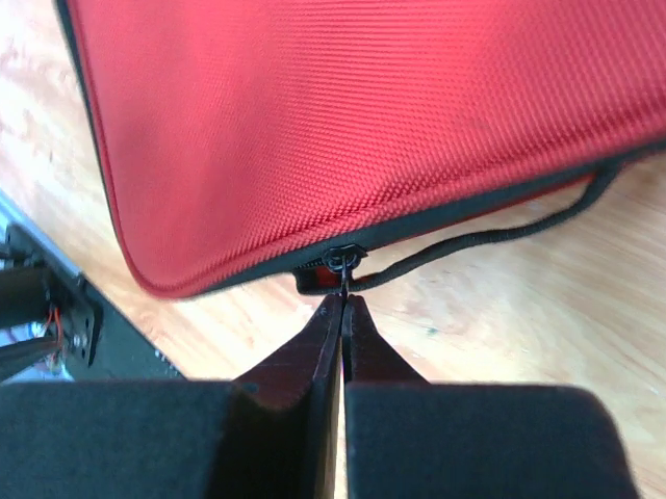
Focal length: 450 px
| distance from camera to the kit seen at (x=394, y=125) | 117 mm. |
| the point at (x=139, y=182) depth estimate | 186 mm. |
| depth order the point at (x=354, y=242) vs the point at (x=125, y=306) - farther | The point at (x=125, y=306). |
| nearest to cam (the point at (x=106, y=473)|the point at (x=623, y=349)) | The point at (x=106, y=473). |
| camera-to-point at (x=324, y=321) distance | 115 mm. |
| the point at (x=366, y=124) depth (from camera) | 121 mm. |
